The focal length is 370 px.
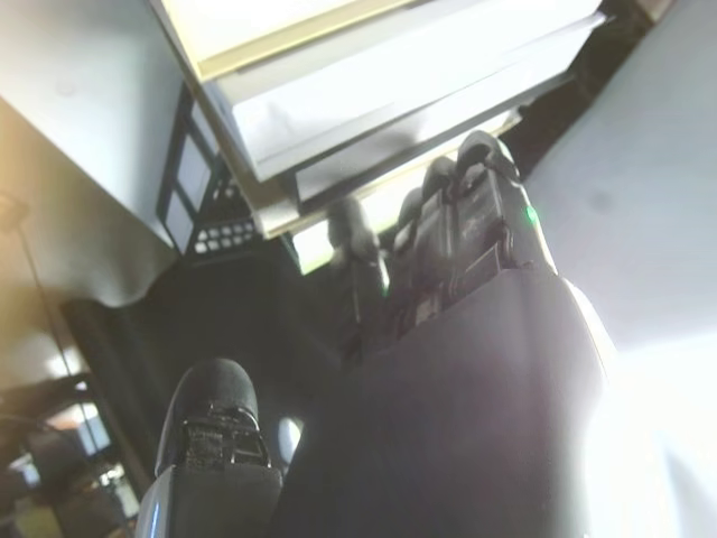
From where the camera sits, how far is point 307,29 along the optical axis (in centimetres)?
8.7

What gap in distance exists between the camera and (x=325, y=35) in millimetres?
88

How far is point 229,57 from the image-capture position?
0.082m

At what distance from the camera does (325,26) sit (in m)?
0.088

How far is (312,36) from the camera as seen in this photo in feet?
0.287
